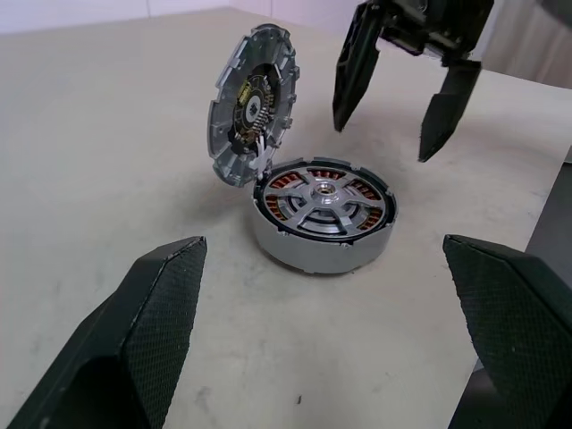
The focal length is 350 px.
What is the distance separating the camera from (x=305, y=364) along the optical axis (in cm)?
16.1

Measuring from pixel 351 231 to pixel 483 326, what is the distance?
0.396 ft

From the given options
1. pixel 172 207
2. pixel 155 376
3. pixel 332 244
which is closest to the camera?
pixel 155 376

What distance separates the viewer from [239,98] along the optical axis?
0.613ft

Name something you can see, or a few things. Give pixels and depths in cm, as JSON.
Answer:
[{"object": "motor housing", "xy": [304, 251], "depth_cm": 19.7}, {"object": "lid", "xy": [252, 102], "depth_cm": 19.9}, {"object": "spoked rotor", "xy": [326, 189], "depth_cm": 22.8}]

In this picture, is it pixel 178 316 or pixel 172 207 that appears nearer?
pixel 178 316

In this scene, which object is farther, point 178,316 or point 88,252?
point 88,252

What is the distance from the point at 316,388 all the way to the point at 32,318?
142 mm

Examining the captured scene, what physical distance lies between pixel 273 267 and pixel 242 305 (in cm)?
3.2

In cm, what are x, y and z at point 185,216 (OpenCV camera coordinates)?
(-6.8, -0.1, 23.8)

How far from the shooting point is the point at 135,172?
10.78 inches

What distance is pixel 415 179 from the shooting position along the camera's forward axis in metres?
0.290

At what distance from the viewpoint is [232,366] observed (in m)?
0.158

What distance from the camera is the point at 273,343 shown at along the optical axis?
0.169 metres

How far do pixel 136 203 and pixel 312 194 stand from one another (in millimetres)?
122

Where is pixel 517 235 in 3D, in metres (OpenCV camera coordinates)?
(0.161, 0.012, 0.243)

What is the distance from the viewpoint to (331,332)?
17.5cm

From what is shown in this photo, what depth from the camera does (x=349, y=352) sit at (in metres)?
0.167
